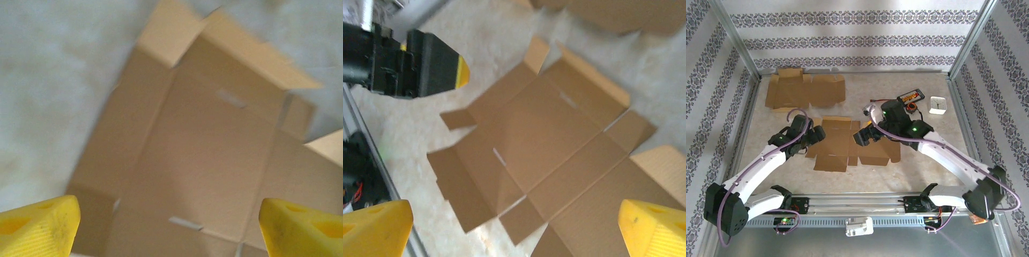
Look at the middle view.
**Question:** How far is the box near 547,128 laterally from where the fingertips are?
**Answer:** It comes to 5 centimeters to the right.

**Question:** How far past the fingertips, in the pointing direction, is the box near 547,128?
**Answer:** Around 24 centimeters to go.

